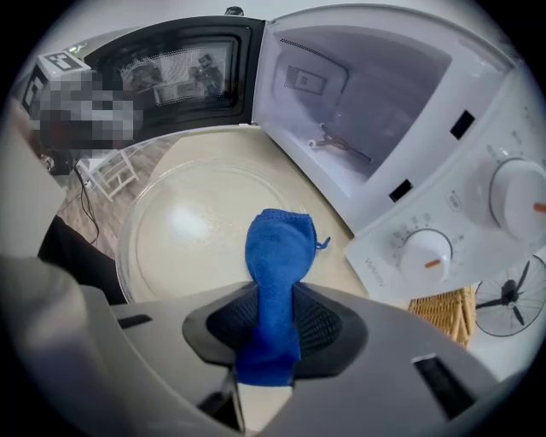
pixel <264, 105> distance from viewpoint (millimetres) = 233
farther item, pixel <208, 227> vs pixel <192, 159> = pixel <192, 159>
measured depth of pixel <290, 331> (millimetres) = 87
